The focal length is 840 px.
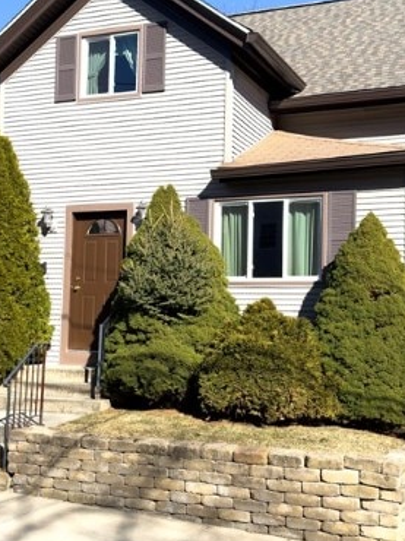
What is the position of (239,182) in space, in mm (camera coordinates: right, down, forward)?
(515, -1269, 12019)

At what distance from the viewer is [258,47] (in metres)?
12.2

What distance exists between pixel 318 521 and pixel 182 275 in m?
4.07

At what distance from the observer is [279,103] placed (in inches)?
548

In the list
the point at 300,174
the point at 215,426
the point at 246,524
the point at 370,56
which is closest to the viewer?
the point at 246,524

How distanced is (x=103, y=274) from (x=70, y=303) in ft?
2.29

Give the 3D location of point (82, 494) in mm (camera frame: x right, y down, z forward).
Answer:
(-1178, 2198, 8171)

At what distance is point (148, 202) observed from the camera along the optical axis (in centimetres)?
1248

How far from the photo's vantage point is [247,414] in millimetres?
9144

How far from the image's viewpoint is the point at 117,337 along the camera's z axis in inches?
425

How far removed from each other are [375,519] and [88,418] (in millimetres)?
3713

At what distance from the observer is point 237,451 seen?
25.0 ft

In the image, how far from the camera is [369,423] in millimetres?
9530

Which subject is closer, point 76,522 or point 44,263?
point 76,522

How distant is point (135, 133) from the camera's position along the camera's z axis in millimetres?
12806

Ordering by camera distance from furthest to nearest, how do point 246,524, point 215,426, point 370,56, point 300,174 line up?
point 370,56 > point 300,174 > point 215,426 > point 246,524

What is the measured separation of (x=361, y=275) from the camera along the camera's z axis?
33.6ft

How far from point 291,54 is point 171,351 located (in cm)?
738

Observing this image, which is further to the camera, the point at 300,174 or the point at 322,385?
the point at 300,174

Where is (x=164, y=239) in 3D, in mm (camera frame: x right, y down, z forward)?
(-497, -409, 10815)

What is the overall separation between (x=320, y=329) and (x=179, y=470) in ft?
10.3

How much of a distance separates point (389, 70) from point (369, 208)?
3291 mm

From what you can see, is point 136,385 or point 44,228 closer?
point 136,385
